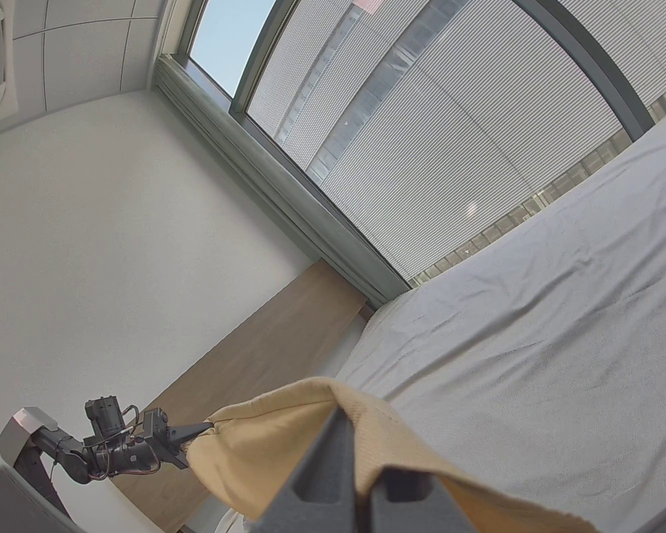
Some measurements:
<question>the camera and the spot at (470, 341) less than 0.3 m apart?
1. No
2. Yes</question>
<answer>1.</answer>
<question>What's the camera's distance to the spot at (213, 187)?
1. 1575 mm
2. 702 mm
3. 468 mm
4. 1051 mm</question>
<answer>1.</answer>
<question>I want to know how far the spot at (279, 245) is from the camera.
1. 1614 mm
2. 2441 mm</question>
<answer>1.</answer>
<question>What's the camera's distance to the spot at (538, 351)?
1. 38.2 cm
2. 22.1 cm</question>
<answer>1.</answer>
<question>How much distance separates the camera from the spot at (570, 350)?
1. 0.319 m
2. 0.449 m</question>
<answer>1.</answer>
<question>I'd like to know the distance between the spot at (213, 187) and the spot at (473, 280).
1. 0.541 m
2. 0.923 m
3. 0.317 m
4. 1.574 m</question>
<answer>4.</answer>
